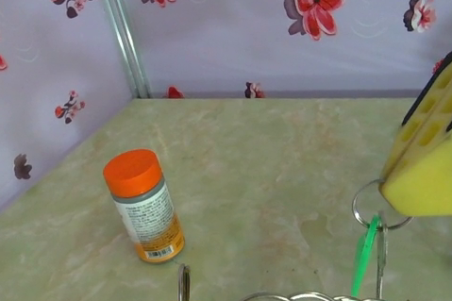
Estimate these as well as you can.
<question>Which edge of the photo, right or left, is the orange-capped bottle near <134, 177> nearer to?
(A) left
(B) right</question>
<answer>(A) left</answer>
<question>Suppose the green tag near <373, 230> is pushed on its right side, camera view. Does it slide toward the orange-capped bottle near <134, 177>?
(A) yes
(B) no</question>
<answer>(A) yes</answer>
